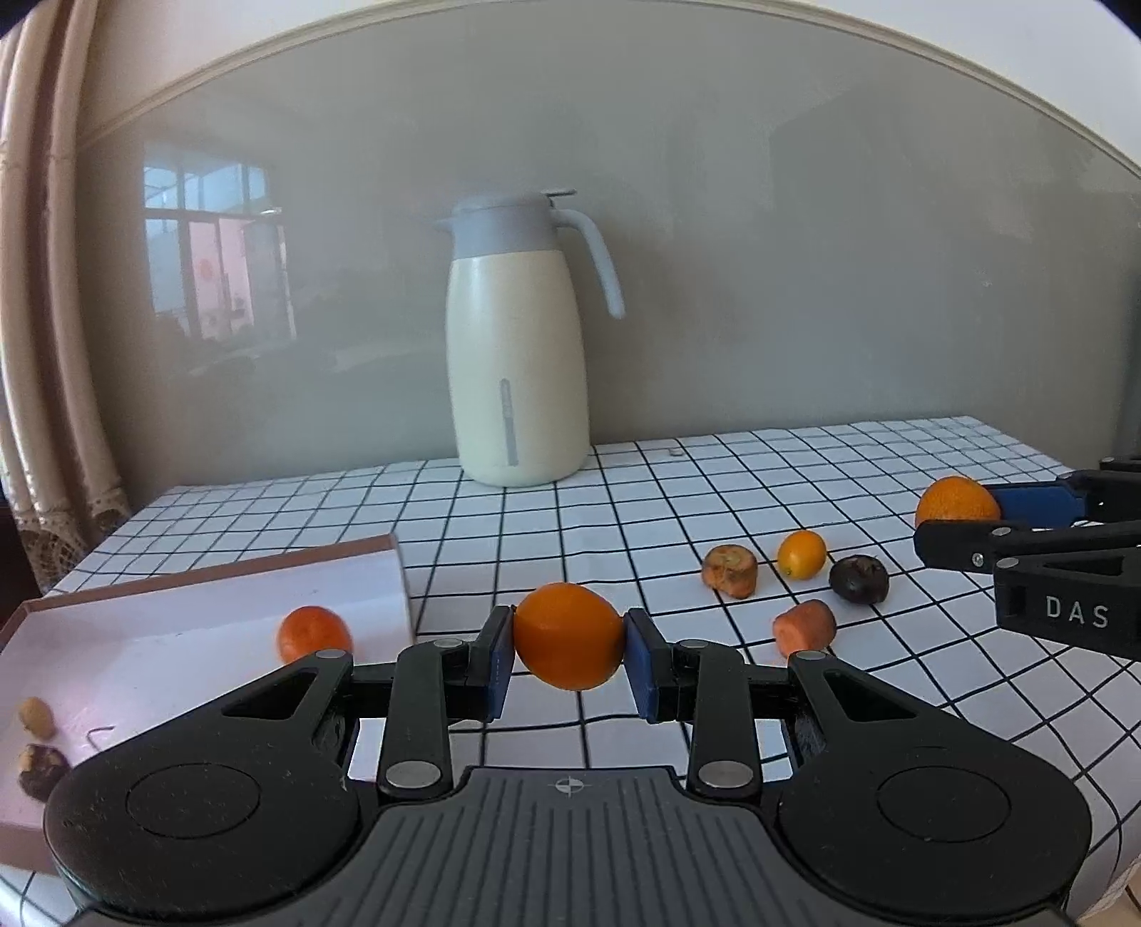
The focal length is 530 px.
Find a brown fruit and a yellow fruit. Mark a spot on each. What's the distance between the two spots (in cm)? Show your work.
Brown fruit: at (731, 565), depth ≈ 32.2 cm
Yellow fruit: at (802, 555), depth ≈ 32.5 cm
Offset across the image ≈ 5.1 cm
Depth offset = 32.5 − 32.2 = 0.3 cm
Total distance = √(offset across the image² + depth offset²) = √(5.1² + 0.3²) = 5.1 cm
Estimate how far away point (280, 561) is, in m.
0.314
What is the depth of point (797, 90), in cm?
47.0
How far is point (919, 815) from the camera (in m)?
0.045
